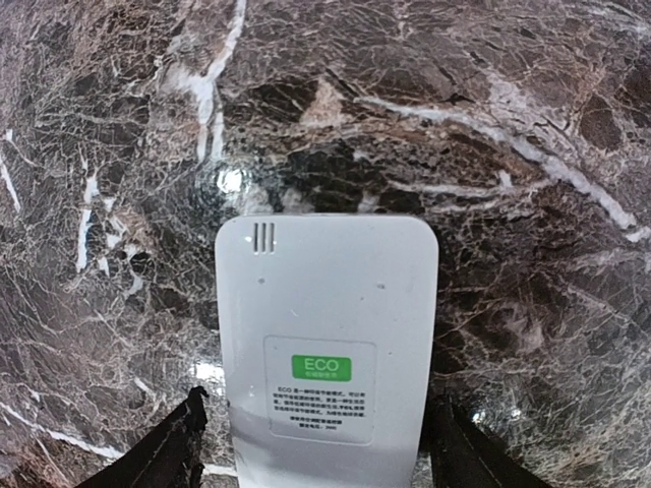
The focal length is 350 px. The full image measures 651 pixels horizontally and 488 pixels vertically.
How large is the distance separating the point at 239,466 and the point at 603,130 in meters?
0.152

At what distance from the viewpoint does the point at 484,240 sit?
88mm

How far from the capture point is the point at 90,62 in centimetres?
10.9

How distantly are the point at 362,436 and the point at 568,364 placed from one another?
0.224ft

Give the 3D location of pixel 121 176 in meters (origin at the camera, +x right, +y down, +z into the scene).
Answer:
(-0.069, -0.024, 0.109)

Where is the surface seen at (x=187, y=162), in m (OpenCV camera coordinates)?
(-0.040, -0.026, 0.103)

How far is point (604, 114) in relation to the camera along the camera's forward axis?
76mm

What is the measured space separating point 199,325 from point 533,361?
10.6 centimetres

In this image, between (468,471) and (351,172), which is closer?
(468,471)

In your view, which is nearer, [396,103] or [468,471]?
[468,471]

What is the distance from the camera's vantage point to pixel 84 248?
116mm

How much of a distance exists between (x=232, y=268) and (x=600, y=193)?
10.7cm

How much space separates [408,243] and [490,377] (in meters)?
0.054

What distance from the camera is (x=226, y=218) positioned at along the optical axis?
0.334ft

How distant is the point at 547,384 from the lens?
0.286ft

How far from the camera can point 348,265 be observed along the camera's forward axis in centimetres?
7.8

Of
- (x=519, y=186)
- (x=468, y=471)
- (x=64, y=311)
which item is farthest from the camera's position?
(x=64, y=311)

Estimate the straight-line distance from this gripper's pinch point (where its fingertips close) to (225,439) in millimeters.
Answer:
43

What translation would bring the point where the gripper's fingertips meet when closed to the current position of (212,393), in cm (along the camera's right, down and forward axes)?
(-3.6, 0.0, 1.6)

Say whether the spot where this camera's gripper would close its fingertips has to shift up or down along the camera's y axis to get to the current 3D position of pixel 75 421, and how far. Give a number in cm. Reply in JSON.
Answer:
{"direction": "down", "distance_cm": 3.7}

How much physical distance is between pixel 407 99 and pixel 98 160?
0.109 metres

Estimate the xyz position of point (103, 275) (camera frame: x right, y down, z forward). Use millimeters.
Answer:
(-80, 11, 115)

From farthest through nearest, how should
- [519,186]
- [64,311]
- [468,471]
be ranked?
[64,311] → [519,186] → [468,471]

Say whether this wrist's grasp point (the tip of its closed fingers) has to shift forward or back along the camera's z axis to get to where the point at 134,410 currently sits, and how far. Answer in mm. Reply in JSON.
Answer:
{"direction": "forward", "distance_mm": 25}

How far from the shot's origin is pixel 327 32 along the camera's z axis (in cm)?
9.0

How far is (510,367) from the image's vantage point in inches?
3.52
